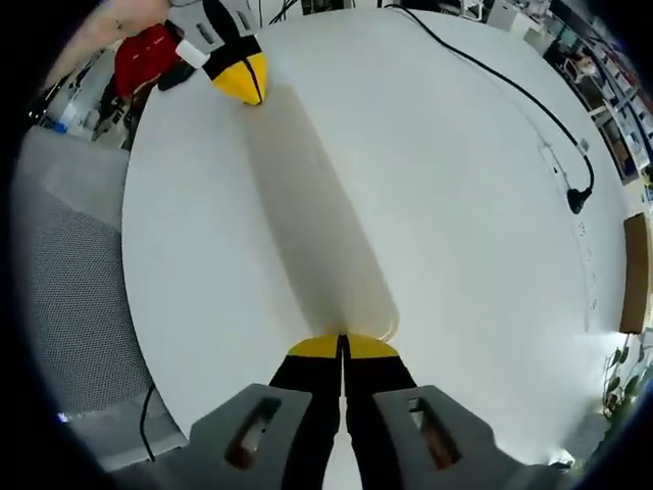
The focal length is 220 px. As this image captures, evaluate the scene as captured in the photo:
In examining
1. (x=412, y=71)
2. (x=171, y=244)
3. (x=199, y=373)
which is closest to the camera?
(x=199, y=373)

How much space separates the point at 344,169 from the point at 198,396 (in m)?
0.266

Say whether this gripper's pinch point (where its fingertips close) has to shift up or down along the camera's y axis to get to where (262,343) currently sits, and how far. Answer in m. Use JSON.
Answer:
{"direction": "down", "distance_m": 0.028}

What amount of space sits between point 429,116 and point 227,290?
0.841ft

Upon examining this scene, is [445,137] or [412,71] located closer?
[445,137]

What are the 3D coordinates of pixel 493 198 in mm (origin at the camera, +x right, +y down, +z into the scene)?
(151, -39, 165)

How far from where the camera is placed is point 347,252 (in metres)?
0.162

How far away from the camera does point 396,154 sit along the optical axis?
177 millimetres

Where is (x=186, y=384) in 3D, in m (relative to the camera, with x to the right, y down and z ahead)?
(-0.155, 0.150, 0.143)

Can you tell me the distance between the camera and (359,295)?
15.5cm

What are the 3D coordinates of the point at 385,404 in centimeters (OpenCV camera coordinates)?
(1.5, 5.0, 4.9)

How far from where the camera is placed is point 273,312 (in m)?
0.155

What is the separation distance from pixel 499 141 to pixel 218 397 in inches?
15.85

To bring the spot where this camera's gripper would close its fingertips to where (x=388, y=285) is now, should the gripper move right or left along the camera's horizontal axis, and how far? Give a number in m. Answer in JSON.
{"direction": "right", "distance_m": 0.028}

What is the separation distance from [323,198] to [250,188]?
68 millimetres

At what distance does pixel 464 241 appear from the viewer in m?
0.159

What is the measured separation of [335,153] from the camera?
0.179 m

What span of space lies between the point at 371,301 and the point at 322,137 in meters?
0.149

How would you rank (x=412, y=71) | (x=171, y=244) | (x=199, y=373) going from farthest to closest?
(x=412, y=71), (x=171, y=244), (x=199, y=373)

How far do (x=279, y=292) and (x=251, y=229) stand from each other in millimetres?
57

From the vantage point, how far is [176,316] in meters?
0.157

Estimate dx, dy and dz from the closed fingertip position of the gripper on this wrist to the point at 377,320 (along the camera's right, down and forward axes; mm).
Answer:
(19, 5, 23)

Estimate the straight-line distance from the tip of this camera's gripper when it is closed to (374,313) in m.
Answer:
0.030

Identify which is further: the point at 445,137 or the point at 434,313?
the point at 445,137

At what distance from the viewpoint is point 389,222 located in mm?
165

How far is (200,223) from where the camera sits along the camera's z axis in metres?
0.174

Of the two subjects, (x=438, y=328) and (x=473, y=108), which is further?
(x=473, y=108)
